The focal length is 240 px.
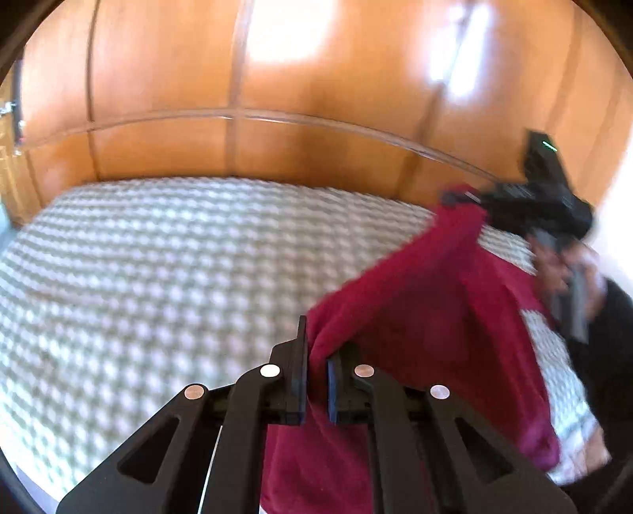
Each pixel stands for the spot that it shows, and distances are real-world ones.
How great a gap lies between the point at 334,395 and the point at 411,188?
2.119 ft

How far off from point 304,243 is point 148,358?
277mm

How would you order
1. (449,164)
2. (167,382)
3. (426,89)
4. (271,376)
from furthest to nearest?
(449,164) > (426,89) > (167,382) > (271,376)

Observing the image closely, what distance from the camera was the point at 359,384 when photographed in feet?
0.23

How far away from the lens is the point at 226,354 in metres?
0.24

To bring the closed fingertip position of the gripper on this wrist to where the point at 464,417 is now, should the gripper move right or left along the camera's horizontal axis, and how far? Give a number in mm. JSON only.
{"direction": "right", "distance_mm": 41}

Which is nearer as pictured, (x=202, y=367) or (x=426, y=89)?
(x=202, y=367)

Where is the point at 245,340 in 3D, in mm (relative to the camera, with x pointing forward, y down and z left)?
(254, 87, 79)

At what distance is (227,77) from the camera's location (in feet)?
1.21

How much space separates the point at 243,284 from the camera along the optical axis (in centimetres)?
30.4

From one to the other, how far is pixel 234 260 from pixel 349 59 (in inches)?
18.02

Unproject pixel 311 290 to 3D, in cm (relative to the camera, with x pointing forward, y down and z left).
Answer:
(32.1, 3.8, 0.6)

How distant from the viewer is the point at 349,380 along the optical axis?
0.239 ft

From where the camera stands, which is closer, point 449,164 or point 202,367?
point 202,367

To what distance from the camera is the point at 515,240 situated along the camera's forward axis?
59.7cm

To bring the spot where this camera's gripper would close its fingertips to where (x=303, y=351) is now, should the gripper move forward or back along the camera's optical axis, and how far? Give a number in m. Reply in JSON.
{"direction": "back", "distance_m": 0.044}

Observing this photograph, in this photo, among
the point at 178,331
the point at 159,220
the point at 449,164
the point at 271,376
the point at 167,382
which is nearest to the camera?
the point at 271,376

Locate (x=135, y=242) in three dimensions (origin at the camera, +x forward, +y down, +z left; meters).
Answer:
(0.302, -0.032, 0.283)

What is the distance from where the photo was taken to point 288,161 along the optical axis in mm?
538

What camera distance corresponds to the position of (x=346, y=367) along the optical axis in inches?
3.11

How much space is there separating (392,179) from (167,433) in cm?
65.0

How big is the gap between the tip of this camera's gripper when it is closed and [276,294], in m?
0.18

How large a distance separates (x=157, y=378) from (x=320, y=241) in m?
0.31

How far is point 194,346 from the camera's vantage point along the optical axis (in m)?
0.23

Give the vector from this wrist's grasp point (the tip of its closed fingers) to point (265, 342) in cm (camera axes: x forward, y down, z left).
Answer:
(12.6, 5.6, 5.7)

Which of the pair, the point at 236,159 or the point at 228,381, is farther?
the point at 236,159

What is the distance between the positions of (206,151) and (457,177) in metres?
0.68
